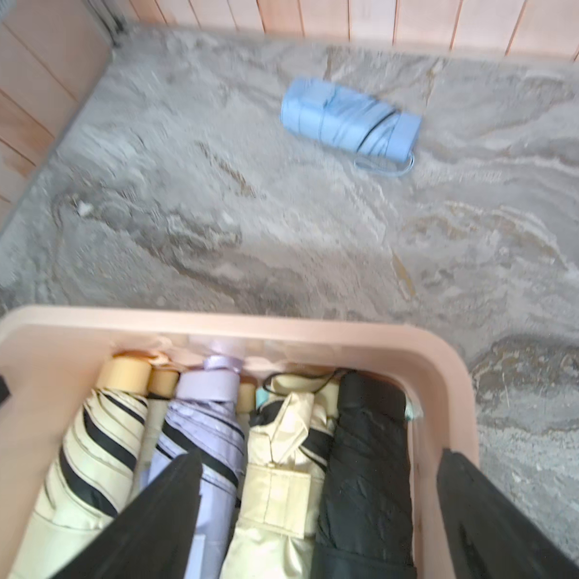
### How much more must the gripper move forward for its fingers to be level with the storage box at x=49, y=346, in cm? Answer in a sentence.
Counting only the direction the gripper points, the storage box at x=49, y=346 is ahead of the jaw tips by 12.0 cm.

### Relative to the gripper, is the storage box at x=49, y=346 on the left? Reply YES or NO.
YES.

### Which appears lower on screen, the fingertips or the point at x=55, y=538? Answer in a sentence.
The point at x=55, y=538 is lower in the picture.

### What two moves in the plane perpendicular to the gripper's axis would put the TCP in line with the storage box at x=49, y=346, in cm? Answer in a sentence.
The alignment correction needed for the storage box at x=49, y=346 in gripper coordinates is 19.2 cm to the left and 4.9 cm down.

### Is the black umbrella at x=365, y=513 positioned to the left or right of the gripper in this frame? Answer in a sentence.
To bring the tool in line with the black umbrella at x=365, y=513, nudge it right.

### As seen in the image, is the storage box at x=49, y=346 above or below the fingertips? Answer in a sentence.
In the image, the storage box at x=49, y=346 is above the fingertips.

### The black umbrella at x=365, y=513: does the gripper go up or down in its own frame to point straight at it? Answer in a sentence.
For pointing at the black umbrella at x=365, y=513, the required vertical shift in the end effector's frame is down.

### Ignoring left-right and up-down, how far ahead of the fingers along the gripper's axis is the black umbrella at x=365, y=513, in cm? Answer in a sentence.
In the gripper's forward direction, the gap from the tips to the black umbrella at x=365, y=513 measures 5.0 cm.

